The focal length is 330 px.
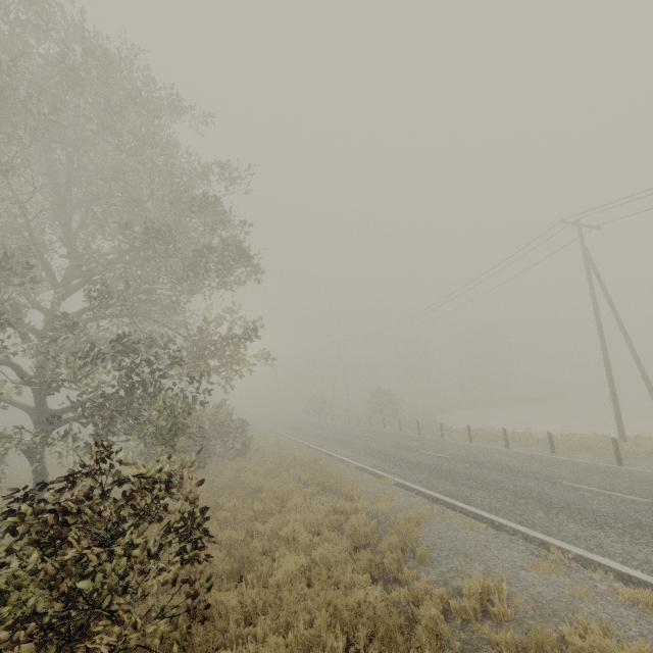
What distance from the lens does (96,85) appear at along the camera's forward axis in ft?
40.9

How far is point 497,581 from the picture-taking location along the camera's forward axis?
6.04 m

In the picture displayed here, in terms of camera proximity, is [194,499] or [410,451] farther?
[410,451]

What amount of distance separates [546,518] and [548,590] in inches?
110

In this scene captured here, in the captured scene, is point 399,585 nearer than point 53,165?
Yes

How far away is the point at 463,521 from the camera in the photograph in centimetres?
852

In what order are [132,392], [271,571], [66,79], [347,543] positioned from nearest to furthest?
[271,571], [347,543], [132,392], [66,79]

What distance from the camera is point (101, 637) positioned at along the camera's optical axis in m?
3.48

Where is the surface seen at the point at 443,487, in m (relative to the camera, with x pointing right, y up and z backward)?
(3.97, -5.46, -11.09)

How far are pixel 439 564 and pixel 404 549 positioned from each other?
33.6 inches

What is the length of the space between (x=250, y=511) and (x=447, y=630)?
6.60 meters

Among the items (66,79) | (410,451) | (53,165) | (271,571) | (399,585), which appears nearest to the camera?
(399,585)

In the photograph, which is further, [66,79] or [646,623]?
[66,79]

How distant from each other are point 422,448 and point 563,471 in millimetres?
7094

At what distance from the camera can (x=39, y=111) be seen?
382 inches

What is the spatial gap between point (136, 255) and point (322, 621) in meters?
13.2

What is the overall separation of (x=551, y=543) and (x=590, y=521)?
148cm

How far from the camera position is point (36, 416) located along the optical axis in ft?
38.9

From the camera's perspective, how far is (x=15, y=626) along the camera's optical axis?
11.5 ft

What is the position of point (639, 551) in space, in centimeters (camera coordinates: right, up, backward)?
(599, -431, -626)

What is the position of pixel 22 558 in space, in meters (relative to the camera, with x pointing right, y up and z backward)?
(-3.62, -2.77, -3.89)

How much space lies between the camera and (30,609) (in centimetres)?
352
